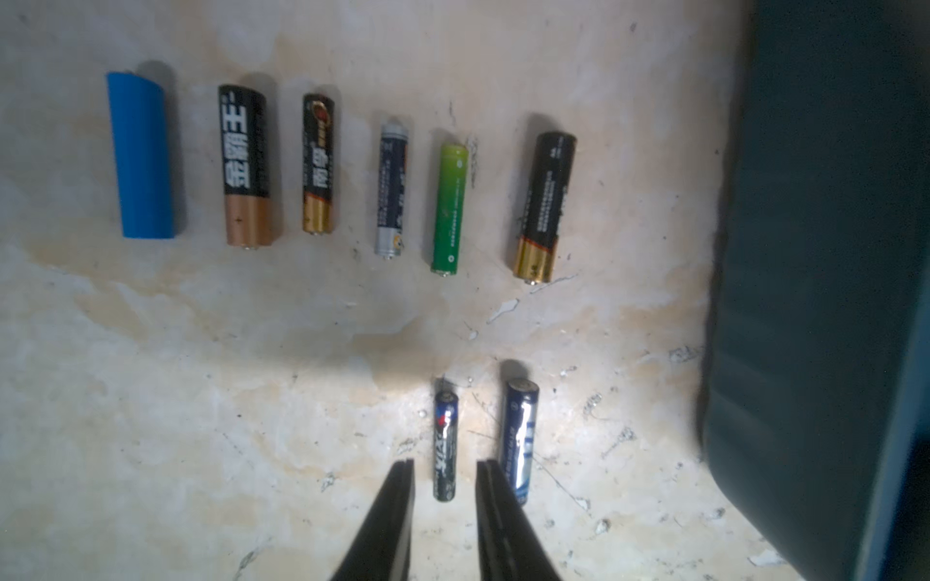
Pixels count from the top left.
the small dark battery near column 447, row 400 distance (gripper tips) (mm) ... 36
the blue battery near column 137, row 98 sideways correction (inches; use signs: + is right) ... -4
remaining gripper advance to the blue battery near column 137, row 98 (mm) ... 57
